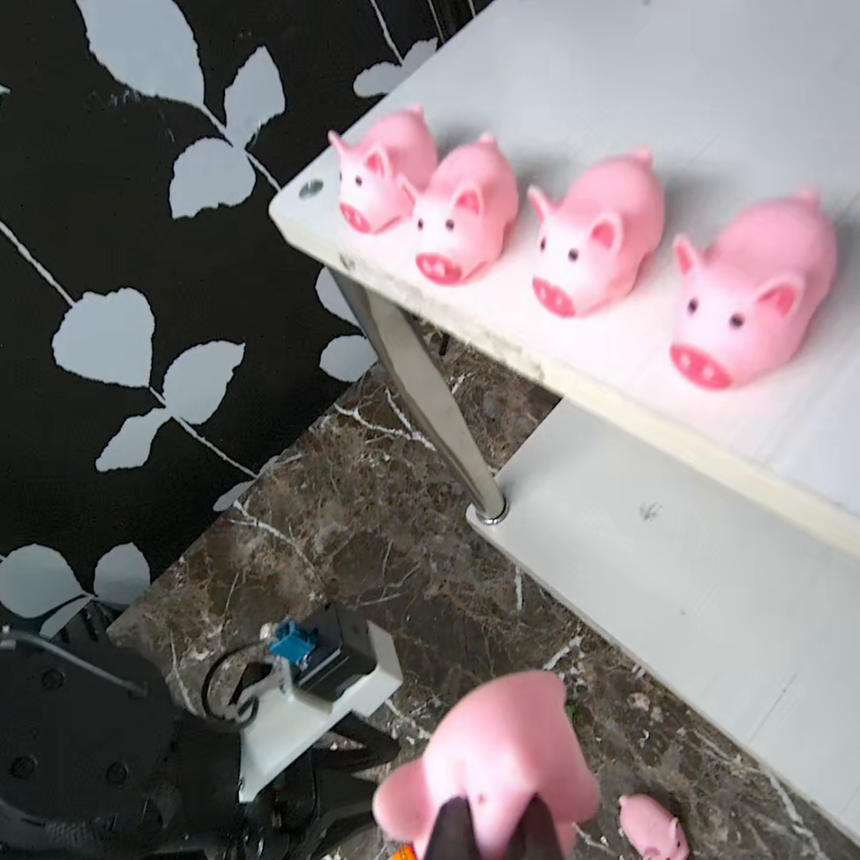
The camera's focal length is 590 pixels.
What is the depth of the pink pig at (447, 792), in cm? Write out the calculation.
Actual size ≈ 3.6 cm
Edges: (376, 817), (579, 747)
Size in pixels = √((579 − 376)² + (817 − 747)²) = 215 px
Distance = focal length × actual size / size in pixels = 590 × 3.6 / 215 = 9.9 cm
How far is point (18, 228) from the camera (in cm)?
51.6
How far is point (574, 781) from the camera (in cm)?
9.7
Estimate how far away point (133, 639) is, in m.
0.65
